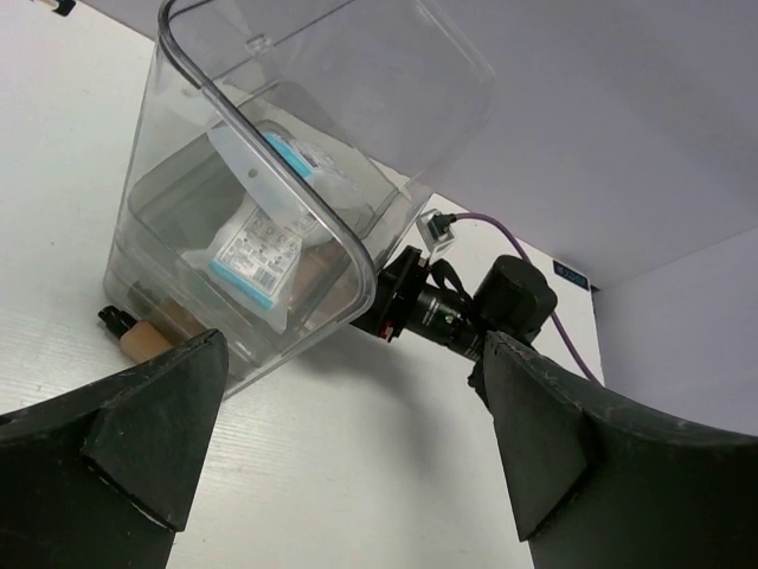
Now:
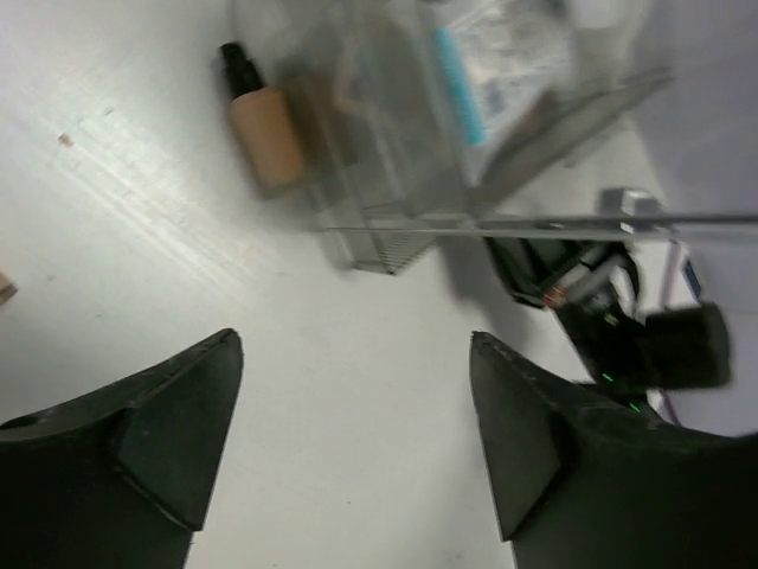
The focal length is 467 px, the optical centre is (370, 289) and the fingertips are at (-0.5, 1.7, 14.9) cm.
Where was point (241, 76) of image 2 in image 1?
[119, 323]
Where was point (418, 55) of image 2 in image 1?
[210, 276]
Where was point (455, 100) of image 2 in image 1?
[243, 290]
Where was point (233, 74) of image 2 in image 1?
[114, 324]
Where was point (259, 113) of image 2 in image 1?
[138, 340]
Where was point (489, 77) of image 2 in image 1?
[257, 269]
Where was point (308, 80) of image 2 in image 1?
[161, 308]
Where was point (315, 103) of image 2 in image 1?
[172, 321]
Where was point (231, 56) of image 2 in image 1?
[107, 316]
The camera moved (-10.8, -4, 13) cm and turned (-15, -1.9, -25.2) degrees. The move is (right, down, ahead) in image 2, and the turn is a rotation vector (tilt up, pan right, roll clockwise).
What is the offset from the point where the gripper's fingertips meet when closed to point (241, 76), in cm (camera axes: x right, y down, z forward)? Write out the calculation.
In image 1: (119, 323)
Lens distortion: small
With the camera's turn undone = (119, 323) rotated by (15, 1.9, 25.2) degrees = (164, 93)
Parallax in x = 164 − 241 = -77 px
Pixels from centre = 164 − 370 = -206 px
Depth = (focal length × move right − pixels from centre × move ahead) / parallax = (467 × (-10.8) − (-206) × 13) / (-77) = (-5043.6 − (-2678)) / (-77) = -2365.6 / (-77) = 30.7 cm
Right of the camera ≈ -8.6 cm
Down from the camera ≈ -14.1 cm
From the fingertips = (right, down, depth) − fingertips = (-8.6, -14.1, 30.7) − (-0.5, 1.7, 14.9) = (-8.1, -15.8, 15.8) cm
Between the fingers? no
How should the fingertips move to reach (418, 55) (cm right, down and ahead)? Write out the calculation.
In image 1: (210, 276)
Lens distortion: small
With the camera's turn undone = (210, 276) rotated by (15, 1.9, 25.2) degrees = (267, 86)
Parallax in x = 267 − 418 = -151 px
Pixels from centre = 267 − 370 = -103 px
Depth = (focal length × move right − pixels from centre × move ahead) / parallax = (467 × (-10.8) − (-103) × 13) / (-151) = (-5043.6 − (-1339)) / (-151) = -3704.6 / (-151) = 24.5 cm
Right of the camera = (x − centre x) × depth / focal length = (418 − 370) × 24.5 / 467 = 2.5 cm
Down from the camera = (y − centre y) × depth / focal length = (55 − 289) × 24.5 / 467 = -12.3 cm
From the fingertips = (right, down, depth) − fingertips = (2.5, -12.3, 24.5) − (-0.5, 1.7, 14.9) = (3.0, -14.0, 9.6) cm
Between the fingers? no
